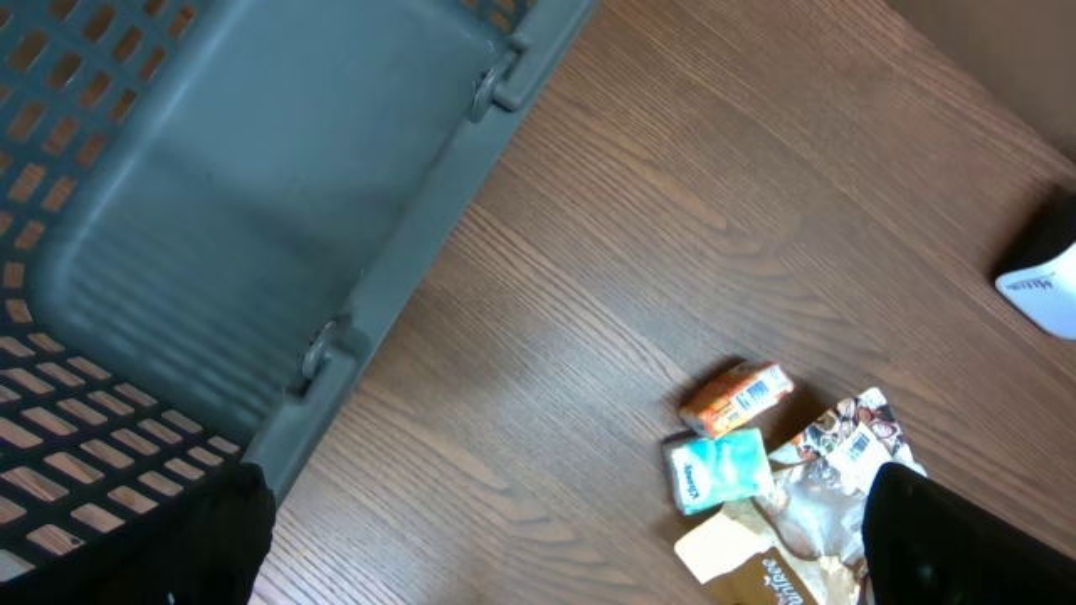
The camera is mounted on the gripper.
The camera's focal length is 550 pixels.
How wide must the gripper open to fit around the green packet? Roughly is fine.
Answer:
0.05 m.
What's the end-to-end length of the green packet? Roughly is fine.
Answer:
0.08 m.
